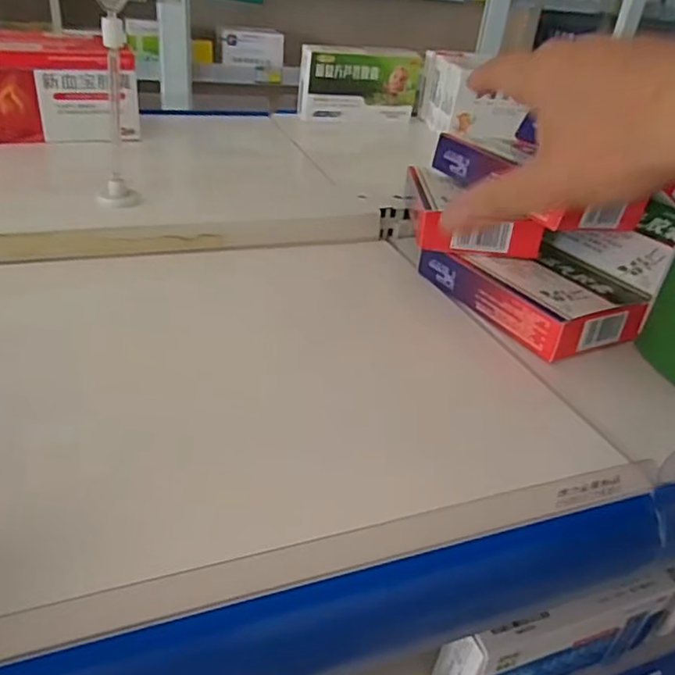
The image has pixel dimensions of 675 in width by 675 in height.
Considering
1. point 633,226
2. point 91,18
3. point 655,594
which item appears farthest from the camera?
point 91,18

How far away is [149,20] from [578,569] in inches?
59.48

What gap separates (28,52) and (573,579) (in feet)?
1.92

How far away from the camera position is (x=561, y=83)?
0.27 meters

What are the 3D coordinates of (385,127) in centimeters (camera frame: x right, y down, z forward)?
(6.0, -26.2, 76.6)

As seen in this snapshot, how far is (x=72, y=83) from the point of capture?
1.863ft

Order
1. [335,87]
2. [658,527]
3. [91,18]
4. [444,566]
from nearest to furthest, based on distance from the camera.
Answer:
[444,566], [658,527], [335,87], [91,18]

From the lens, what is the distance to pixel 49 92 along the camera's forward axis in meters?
0.56

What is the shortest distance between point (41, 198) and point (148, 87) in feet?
3.50

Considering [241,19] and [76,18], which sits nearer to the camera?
[76,18]

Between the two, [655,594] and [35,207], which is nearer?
[655,594]

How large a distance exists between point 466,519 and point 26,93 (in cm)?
54.7

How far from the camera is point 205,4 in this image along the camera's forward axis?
5.106 feet

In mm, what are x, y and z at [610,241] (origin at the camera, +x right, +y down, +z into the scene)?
(181, -63, 405)

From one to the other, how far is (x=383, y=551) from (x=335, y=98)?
24.34 inches

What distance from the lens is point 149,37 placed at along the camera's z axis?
142.5cm

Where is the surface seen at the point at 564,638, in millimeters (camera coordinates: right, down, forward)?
(121, 160, 326)

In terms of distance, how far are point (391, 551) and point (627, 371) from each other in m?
0.20

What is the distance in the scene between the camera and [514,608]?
0.789 feet

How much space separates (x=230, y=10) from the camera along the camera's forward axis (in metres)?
1.59

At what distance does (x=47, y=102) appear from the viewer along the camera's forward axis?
56.5cm

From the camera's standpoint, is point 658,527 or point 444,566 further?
point 658,527

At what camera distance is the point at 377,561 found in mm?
215
